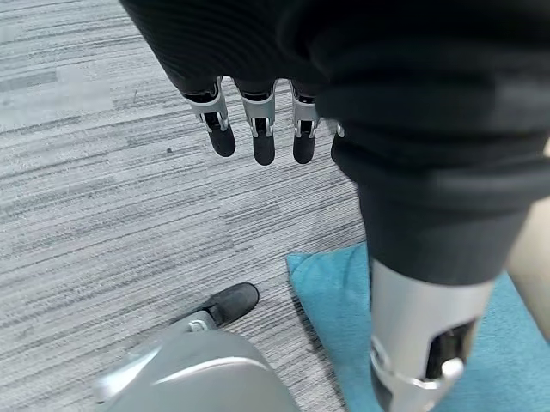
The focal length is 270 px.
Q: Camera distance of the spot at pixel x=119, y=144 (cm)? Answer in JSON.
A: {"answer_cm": 60.7}
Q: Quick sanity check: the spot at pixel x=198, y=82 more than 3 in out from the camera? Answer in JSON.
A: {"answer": true}
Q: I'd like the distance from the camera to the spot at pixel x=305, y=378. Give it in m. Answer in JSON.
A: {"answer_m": 0.540}
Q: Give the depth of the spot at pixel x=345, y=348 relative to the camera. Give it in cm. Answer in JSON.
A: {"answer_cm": 49.6}
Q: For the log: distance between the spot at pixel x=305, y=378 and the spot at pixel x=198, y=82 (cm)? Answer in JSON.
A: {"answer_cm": 57.6}
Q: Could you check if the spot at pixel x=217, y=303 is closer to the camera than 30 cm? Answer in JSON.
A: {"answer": false}
